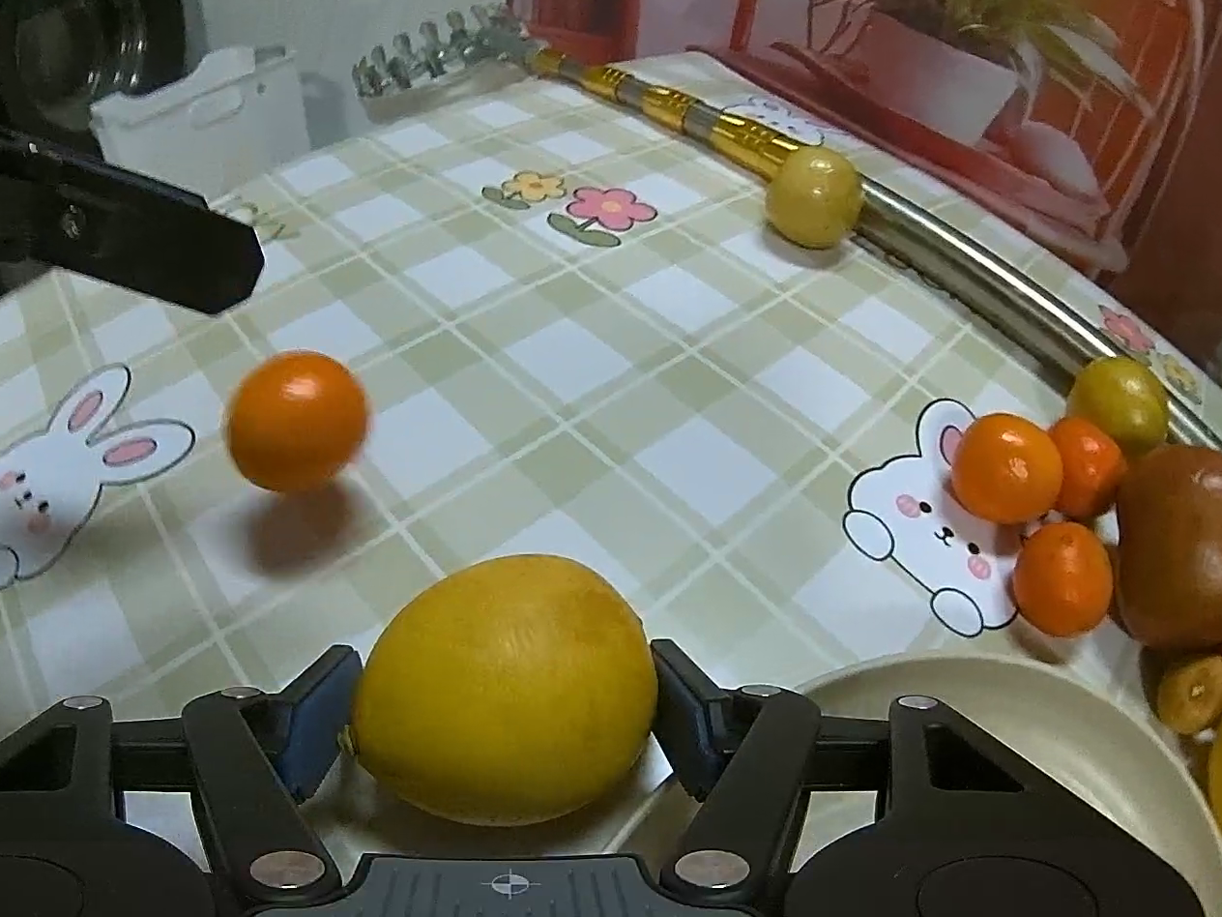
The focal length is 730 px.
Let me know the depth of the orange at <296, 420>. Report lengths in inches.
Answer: Estimated at 6.9 in.
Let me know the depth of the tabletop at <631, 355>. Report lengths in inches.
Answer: Estimated at 10.9 in.
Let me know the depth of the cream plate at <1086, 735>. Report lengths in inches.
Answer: Estimated at 5.6 in.
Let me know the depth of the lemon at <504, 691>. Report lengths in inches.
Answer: Estimated at 4.6 in.
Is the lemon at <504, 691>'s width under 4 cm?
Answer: Nope
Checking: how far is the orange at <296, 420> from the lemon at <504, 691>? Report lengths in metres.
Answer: Looks like 0.092 m.
